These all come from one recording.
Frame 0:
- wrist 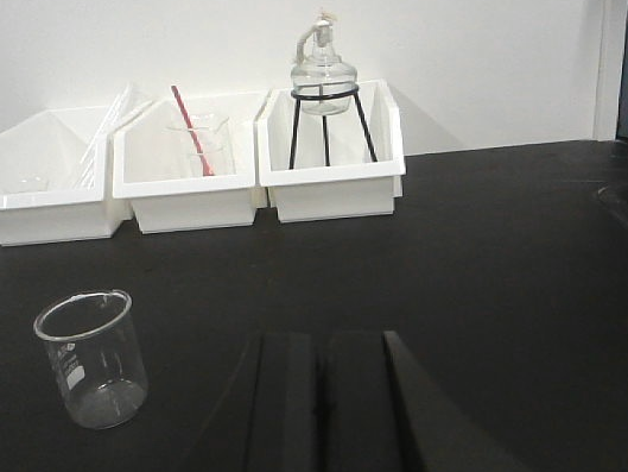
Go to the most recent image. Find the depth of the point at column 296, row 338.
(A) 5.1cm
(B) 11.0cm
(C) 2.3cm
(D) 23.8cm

(B)

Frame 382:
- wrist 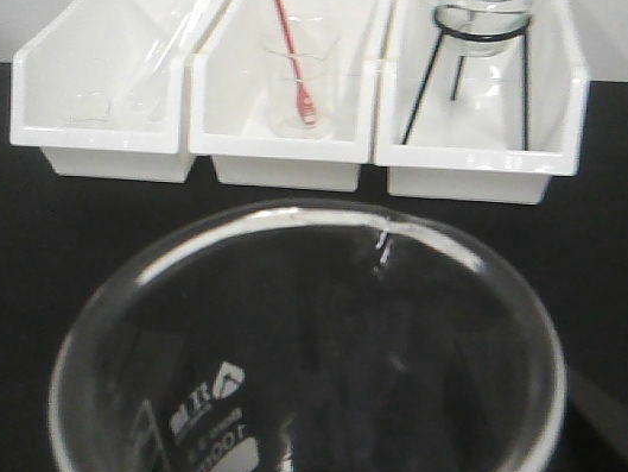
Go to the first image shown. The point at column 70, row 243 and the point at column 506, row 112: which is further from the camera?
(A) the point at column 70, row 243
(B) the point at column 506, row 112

(B)

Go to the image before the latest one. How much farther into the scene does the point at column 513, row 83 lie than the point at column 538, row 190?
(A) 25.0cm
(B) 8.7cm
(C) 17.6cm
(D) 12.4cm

(D)

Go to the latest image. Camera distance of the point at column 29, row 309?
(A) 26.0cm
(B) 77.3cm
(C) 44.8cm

(C)

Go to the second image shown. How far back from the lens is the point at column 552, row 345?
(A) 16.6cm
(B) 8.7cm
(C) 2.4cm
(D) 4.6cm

(B)

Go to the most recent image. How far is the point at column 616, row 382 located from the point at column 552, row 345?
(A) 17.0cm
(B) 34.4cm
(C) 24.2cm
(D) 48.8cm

(B)

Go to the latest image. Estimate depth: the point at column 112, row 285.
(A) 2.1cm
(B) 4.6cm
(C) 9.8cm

(C)

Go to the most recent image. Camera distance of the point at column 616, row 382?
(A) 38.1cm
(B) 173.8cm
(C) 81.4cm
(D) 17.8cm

(A)

